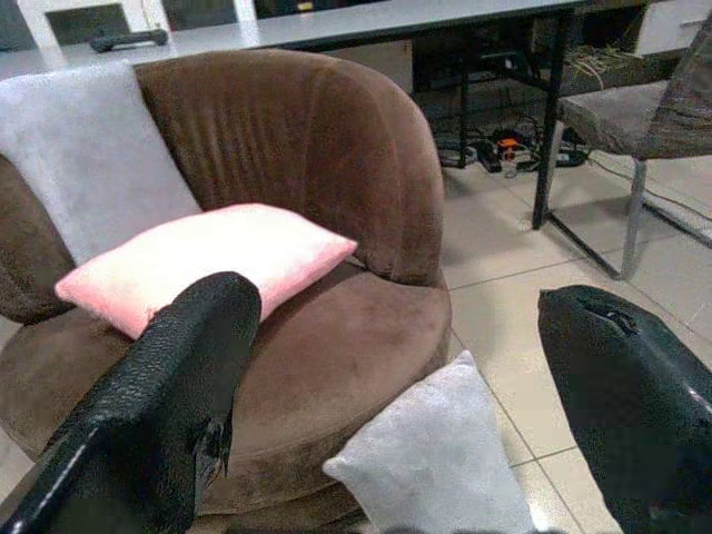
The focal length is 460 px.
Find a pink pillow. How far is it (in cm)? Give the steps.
Position in the image: (278, 249)
Edge pixels: (74, 303), (348, 239)
Size in pixels = √((348 - 74)² + (303 - 239)²) = 281 px
Real size ≈ 42.4 cm
Depth = focal length · real size / size in pixels = 460 · 42.4 / 281 = 69.4 cm
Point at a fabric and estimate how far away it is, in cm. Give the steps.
Position in the image: (82, 141)
Edge pixels: (27, 181), (153, 121)
Size in pixels = √((153 - 27)² + (181 - 121)²) = 140 px
Real size ≈ 23.1 cm
Depth = focal length · real size / size in pixels = 460 · 23.1 / 140 = 75.9 cm
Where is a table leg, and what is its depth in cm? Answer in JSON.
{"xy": [564, 19], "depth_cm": 124.3}
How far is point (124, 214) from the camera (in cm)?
78.1
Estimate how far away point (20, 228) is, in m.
0.78
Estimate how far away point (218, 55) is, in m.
0.96
